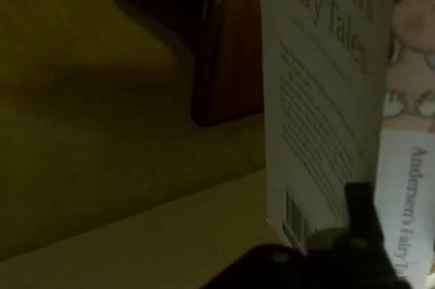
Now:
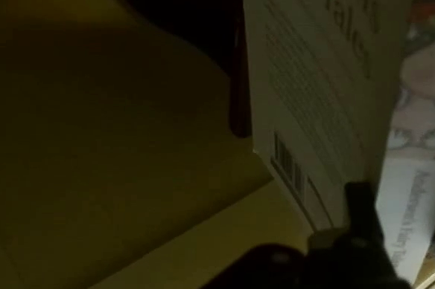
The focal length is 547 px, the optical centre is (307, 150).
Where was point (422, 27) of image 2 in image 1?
moved
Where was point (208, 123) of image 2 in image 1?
[175, 116]
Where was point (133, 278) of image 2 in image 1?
[57, 260]
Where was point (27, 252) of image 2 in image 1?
out of view
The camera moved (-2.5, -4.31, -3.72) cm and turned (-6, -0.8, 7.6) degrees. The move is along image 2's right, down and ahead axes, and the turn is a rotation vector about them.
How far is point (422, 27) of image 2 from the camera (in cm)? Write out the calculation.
In image 1: it moved, so can't triangulate
Depth by eye ≈ 11.6 cm
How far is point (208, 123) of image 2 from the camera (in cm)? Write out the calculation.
In image 1: (175, 116)
Lens distortion: small
Without the rotation = (175, 116) rotated by (6, 0.8, -7.6) degrees = (175, 76)
Disparity in y = 76 - 123 = -47 px
Pixels from centre = 76 - 150 = -74 px
Depth = (focal length * move down - pixels from centre * move ahead) / disparity = (547 * (-4.31) - (-74) * (-3.72)) / (-47) = (-2357.57 - 275.28) / (-47) = -2632.85 / (-47) = 56.0 cm
